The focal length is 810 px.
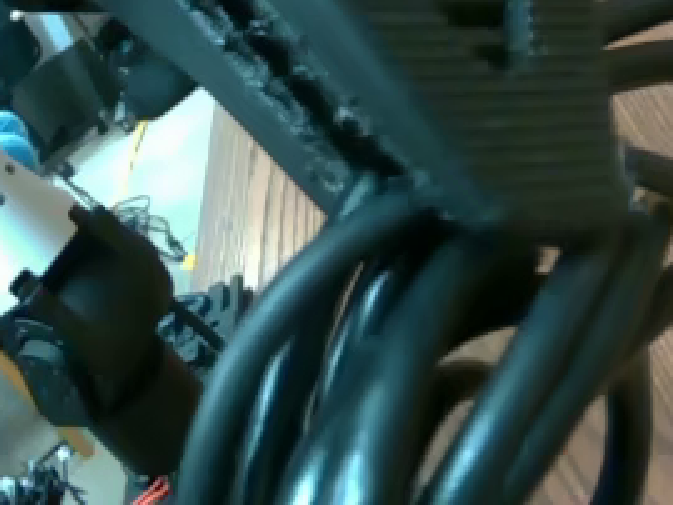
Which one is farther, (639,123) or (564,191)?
(639,123)

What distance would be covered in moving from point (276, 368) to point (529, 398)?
2.0cm

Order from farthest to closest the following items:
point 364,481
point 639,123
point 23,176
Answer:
point 639,123 → point 23,176 → point 364,481

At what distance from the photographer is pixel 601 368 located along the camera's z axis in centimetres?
7.0

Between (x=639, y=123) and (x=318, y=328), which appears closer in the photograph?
(x=318, y=328)

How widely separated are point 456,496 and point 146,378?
36.6cm

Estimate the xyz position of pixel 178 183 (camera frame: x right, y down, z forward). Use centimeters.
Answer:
(-62.5, -27.1, 313.9)

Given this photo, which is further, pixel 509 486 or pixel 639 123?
pixel 639 123

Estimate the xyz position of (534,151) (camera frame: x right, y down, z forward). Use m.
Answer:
(0.016, -0.009, 0.072)

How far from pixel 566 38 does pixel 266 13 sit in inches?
1.14

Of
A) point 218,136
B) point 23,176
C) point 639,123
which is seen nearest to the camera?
point 23,176

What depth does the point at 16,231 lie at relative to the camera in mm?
352

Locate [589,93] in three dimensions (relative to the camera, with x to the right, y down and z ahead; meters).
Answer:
(0.022, -0.014, 0.076)

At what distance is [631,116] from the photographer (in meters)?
0.535

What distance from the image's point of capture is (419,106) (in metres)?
0.071

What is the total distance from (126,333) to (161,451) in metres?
0.081

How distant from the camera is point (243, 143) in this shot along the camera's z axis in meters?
0.812

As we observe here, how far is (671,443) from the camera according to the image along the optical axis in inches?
14.04

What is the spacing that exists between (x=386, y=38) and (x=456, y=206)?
0.016 m

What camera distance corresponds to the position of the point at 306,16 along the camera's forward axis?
74 millimetres

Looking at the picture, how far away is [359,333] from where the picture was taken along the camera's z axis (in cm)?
7.0

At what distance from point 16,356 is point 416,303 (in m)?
0.365

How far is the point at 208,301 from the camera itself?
57.9 cm
